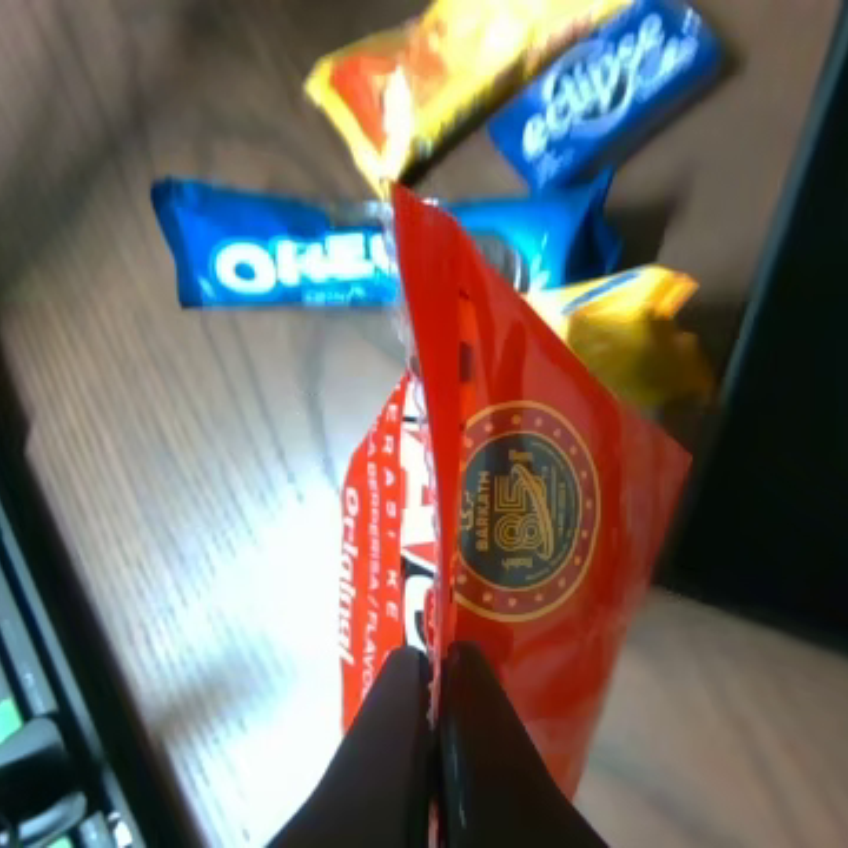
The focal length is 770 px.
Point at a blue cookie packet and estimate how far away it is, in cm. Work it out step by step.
Pixel: (623, 78)
Edge pixels: (571, 50), (644, 136)
Span in pixels = sqrt((644 - 571)^2 + (136 - 50)^2) = 113 px
True span ≈ 4.1 cm
Distance from the camera = focal length * true span / span in pixels = 770 * 4.1 / 113 = 27.9 cm
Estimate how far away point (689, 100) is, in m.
0.282
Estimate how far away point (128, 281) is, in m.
0.359
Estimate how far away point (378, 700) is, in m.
0.078
